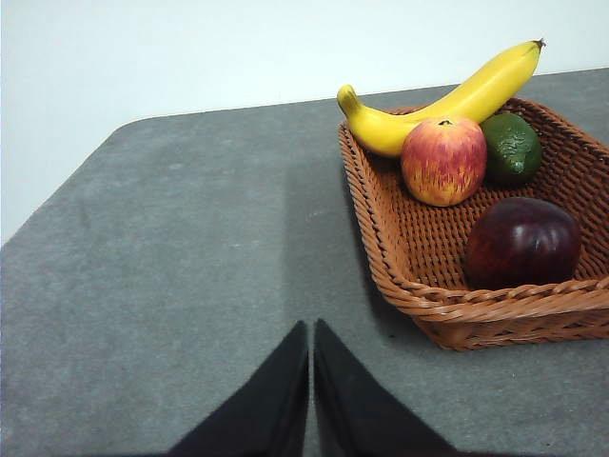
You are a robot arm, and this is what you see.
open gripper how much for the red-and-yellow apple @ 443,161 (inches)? About 2.6 in
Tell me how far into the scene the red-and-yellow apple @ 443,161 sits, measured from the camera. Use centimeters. About 33.8 cm
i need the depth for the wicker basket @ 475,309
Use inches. About 8.0 in
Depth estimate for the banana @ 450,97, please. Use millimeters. About 402 mm
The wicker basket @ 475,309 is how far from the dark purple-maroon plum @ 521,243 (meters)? About 0.066 m
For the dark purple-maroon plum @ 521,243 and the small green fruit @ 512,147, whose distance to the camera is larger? The small green fruit
